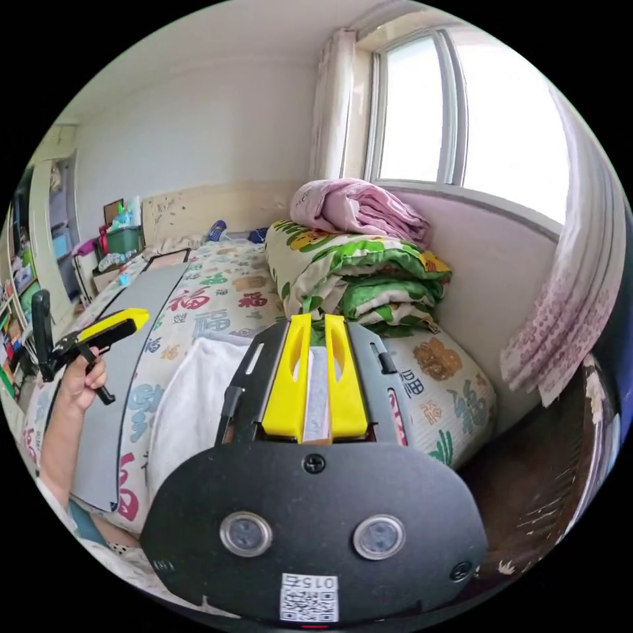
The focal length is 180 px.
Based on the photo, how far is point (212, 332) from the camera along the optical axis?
0.472m

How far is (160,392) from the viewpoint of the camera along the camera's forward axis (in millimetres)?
307

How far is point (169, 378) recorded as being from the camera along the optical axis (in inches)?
13.37

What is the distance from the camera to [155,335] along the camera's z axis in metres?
0.439

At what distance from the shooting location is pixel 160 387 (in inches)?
12.48

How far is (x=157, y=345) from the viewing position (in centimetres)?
41.0

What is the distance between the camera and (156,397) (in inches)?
11.64

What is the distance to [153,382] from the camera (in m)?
0.323

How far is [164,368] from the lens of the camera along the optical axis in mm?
358
